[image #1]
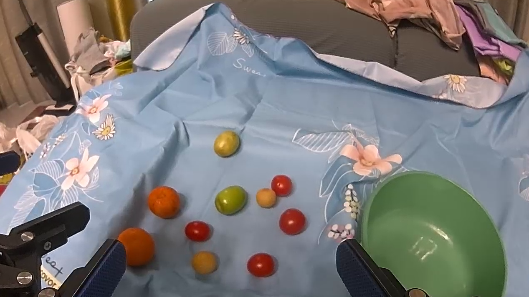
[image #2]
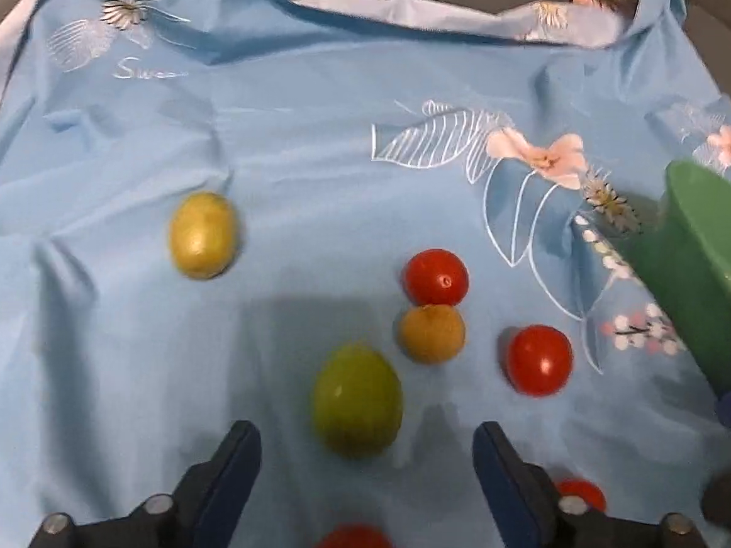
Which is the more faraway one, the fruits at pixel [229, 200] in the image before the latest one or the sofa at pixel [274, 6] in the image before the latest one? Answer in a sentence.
Comparing how far the fruits at pixel [229, 200] in the image before the latest one and the sofa at pixel [274, 6] in the image before the latest one are from the camera, the farther is the sofa.
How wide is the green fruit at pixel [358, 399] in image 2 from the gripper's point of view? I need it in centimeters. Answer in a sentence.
The green fruit at pixel [358, 399] in image 2 has a width of 3.2 cm.
